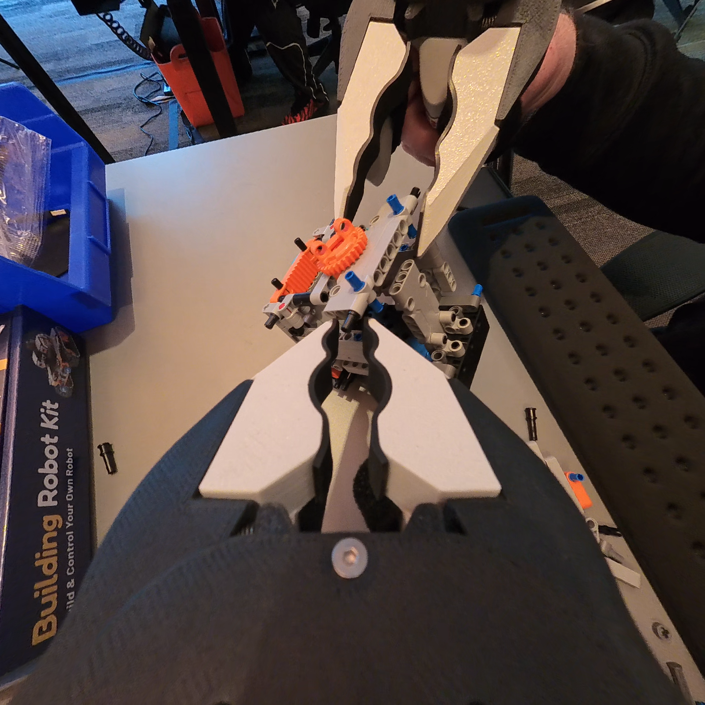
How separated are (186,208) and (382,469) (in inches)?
15.01

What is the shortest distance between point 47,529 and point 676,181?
1.650 feet

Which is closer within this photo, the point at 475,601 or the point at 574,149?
the point at 475,601

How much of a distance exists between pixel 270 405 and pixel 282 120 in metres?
1.987

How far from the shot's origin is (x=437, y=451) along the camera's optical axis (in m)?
0.072

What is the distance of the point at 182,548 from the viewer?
2.12 inches

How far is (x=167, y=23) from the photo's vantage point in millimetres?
1398

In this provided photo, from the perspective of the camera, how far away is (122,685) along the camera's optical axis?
3.7 centimetres

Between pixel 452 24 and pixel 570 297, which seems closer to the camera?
pixel 452 24

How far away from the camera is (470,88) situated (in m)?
0.137

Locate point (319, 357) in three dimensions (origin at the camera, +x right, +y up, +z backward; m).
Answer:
(-0.012, -0.002, -0.105)

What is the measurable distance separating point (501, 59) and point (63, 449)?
0.344m

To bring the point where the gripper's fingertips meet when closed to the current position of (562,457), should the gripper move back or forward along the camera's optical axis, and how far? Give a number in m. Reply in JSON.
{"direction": "forward", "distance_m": 0.065}

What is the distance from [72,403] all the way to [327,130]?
0.405 metres

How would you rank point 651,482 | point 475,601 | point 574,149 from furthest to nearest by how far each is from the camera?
point 574,149, point 651,482, point 475,601

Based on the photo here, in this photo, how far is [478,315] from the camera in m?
0.175

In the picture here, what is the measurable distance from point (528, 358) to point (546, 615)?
9.08 inches

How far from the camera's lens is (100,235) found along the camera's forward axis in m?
0.276

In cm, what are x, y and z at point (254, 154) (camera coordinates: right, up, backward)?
(-12.2, 24.7, -36.9)

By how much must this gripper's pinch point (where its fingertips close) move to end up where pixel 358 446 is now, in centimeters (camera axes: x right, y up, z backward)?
(0.5, -8.7, -7.4)

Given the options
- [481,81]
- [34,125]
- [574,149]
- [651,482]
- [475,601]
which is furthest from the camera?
[34,125]

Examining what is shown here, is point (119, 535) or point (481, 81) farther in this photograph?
point (481, 81)

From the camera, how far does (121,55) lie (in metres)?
1.928

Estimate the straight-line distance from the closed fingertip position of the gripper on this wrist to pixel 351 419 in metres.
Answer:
0.107

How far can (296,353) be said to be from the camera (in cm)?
10.7

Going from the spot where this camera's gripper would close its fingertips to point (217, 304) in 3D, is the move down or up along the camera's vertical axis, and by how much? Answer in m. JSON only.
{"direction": "up", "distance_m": 0.031}

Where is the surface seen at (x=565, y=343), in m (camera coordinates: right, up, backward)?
(0.167, 0.007, -0.231)
